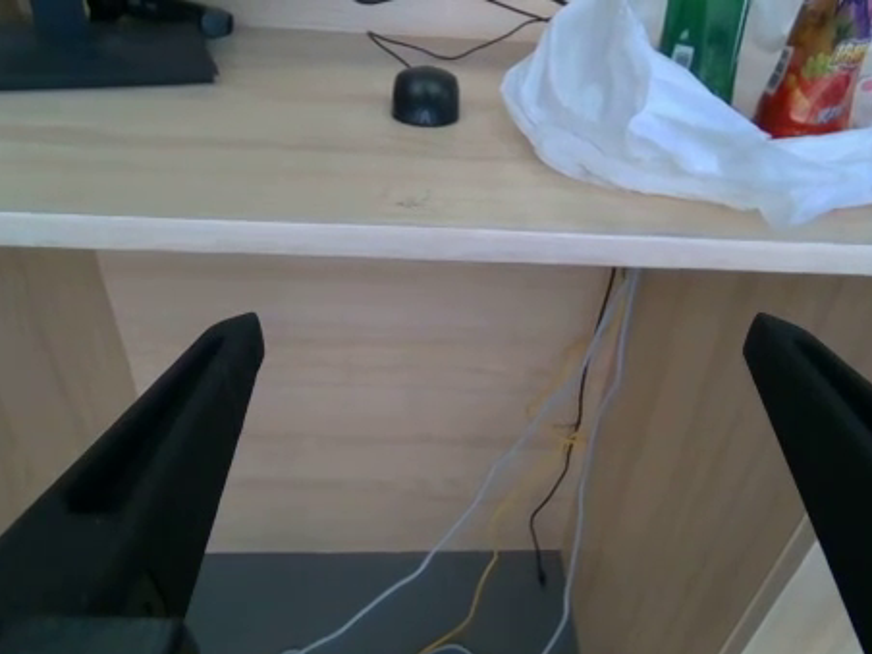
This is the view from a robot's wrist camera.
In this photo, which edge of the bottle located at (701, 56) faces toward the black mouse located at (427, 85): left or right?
left
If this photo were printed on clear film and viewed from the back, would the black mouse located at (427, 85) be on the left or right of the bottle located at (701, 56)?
right
